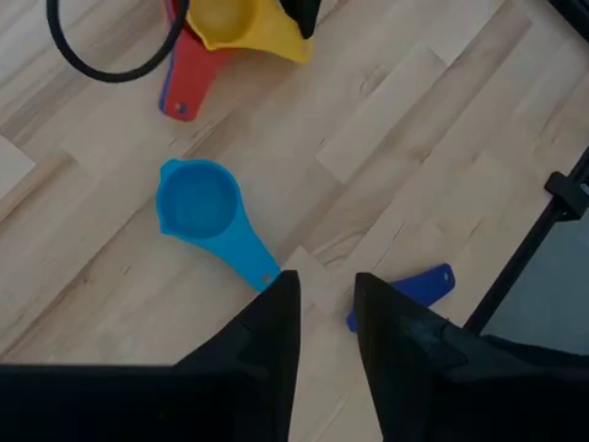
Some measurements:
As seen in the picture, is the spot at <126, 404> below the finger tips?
yes
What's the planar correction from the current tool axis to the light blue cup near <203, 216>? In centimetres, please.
left: 9.6cm; down: 6.1cm
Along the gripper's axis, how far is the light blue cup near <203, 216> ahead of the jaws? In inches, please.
9.6in
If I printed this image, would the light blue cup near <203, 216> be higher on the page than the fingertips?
yes
